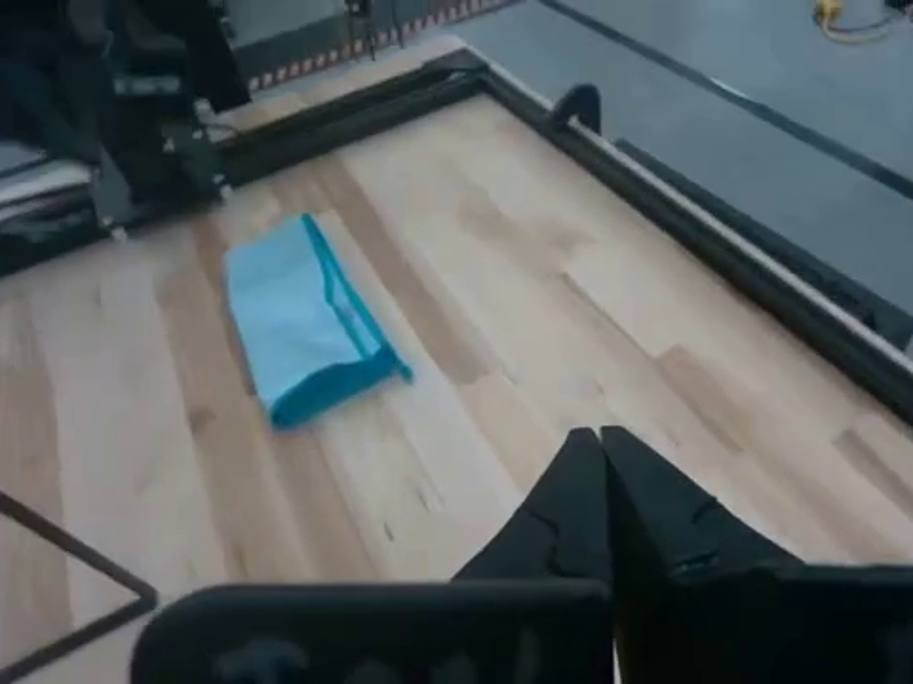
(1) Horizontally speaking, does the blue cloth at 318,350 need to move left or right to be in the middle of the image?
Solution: right
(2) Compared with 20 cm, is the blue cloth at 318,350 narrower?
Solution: yes
